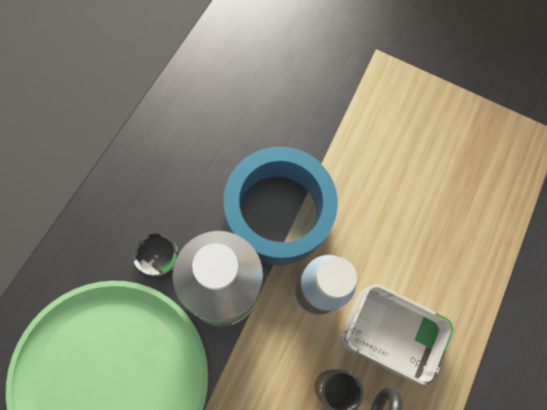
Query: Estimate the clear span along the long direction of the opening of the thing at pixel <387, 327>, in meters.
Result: 0.080 m
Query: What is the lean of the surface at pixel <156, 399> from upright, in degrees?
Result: 90 degrees
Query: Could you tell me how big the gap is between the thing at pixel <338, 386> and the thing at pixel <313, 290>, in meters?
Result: 0.048 m
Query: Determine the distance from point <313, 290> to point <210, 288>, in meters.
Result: 0.099 m
